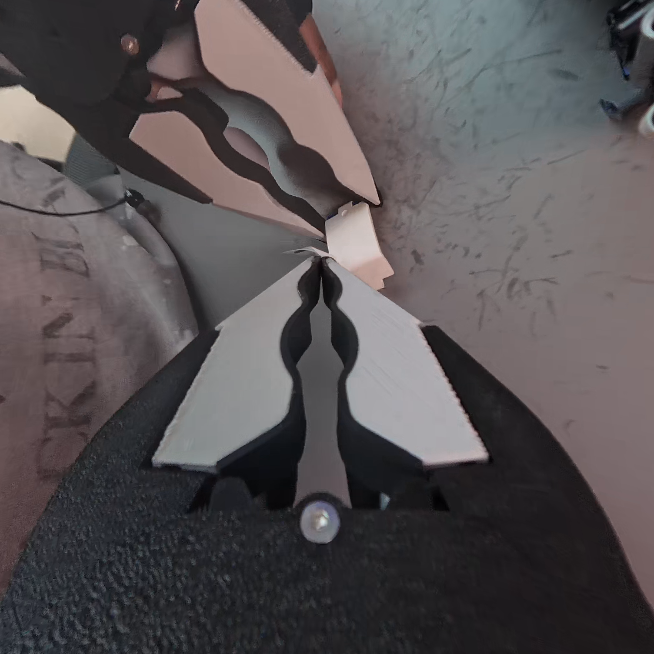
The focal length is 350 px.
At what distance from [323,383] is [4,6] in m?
0.20

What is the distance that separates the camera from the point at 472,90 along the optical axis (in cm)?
13.8

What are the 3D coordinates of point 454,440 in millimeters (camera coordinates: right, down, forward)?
(25, 21, 70)

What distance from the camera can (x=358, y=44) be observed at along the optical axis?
15.8 cm

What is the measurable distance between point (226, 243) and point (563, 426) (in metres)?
0.21

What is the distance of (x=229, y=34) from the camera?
4.37 inches

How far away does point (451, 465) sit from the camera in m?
0.07

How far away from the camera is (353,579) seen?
49 millimetres

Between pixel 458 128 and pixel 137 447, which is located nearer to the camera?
pixel 137 447

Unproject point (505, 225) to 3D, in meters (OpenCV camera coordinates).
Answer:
(0.074, -0.043, 0.144)

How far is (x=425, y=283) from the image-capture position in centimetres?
16.7

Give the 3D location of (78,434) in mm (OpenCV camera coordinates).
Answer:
(-150, 63, 217)

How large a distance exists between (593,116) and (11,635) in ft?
0.63

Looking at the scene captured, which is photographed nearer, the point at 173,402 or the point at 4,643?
the point at 4,643

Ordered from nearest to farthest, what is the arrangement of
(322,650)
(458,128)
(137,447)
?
(322,650) < (137,447) < (458,128)

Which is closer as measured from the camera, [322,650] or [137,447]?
[322,650]

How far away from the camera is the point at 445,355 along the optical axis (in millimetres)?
89

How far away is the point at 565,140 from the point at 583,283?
0.06 m

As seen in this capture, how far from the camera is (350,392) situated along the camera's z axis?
7.9 cm

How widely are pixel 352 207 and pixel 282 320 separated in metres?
0.09

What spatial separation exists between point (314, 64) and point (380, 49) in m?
0.06

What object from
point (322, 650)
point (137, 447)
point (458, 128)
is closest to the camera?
point (322, 650)

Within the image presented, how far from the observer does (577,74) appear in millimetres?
120
